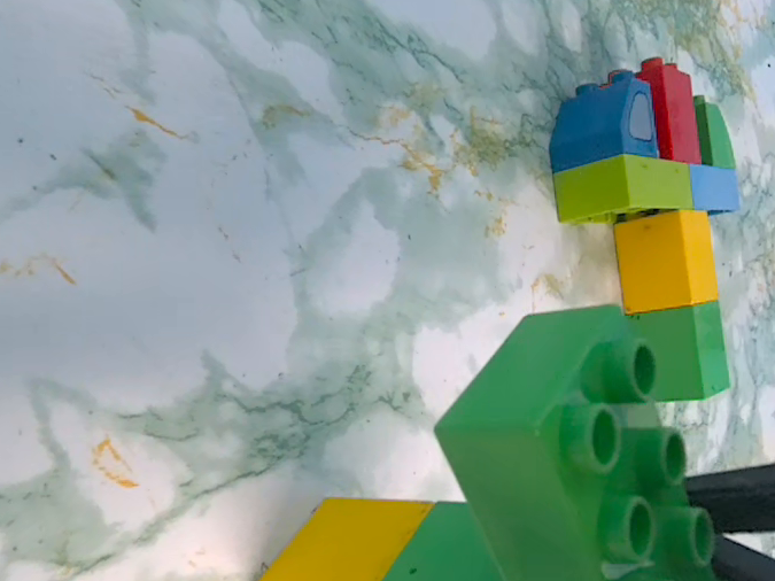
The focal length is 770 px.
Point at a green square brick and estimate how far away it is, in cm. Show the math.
Location: (682, 333)
Edges: (673, 310), (687, 399)
Span in the image = sqrt((687 - 673)^2 + (399 - 310)^2) = 90 px
Actual span: about 3.7 cm
Distance = focal length * actual span / span in the image = 770 * 3.7 / 90 = 31.7 cm
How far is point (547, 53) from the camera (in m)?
0.314
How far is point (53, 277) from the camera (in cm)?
15.7
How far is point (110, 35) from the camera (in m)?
0.170
